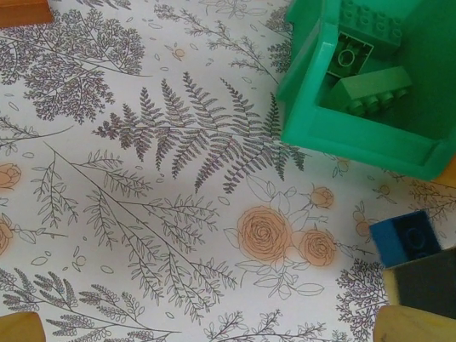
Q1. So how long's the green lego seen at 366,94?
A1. around 6.9 cm

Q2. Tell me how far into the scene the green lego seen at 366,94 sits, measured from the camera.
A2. Approximately 24.9 cm.

